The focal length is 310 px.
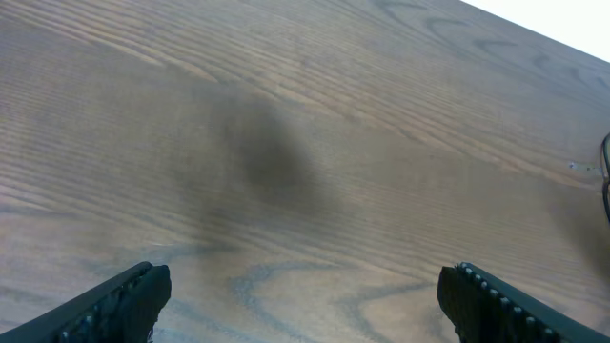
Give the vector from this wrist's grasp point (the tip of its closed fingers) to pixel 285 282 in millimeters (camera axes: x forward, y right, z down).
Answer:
(205, -20, 73)

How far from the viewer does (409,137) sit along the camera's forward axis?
41.7 cm

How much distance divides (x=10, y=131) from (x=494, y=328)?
0.385 metres

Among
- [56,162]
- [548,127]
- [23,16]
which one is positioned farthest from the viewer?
[548,127]

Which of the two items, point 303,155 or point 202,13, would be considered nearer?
point 303,155

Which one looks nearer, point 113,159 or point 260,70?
point 113,159

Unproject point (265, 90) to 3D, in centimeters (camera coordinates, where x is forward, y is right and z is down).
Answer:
(37.9, -5.1, -10.0)

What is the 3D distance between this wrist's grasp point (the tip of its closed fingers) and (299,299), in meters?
0.221

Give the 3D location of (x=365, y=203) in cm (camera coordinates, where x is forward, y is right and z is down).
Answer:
(35.9, 6.7, 3.6)

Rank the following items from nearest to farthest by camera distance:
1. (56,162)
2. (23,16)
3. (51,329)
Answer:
(51,329)
(56,162)
(23,16)

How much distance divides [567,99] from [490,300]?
0.675 metres

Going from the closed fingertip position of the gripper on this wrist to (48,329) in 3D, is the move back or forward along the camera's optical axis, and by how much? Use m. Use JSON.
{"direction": "back", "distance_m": 0.037}

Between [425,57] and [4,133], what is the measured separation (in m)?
0.532

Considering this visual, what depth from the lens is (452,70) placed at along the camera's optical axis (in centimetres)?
49.9

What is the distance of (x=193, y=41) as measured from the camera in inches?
14.81

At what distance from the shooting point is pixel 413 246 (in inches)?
13.99

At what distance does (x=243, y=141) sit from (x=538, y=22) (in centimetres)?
65.2

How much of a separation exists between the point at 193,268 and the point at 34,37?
0.294 metres

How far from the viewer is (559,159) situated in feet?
1.619

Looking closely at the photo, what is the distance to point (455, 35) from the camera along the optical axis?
1.770 feet

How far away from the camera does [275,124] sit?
365 millimetres

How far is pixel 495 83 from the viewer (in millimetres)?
521

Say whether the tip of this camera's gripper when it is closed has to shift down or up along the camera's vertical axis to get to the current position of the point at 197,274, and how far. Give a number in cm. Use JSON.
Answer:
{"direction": "down", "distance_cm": 6.0}

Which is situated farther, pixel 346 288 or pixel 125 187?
pixel 346 288

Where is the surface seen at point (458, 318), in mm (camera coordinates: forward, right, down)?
(95, 47, 45)

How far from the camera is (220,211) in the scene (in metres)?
0.308

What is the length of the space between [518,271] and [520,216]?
7.7cm
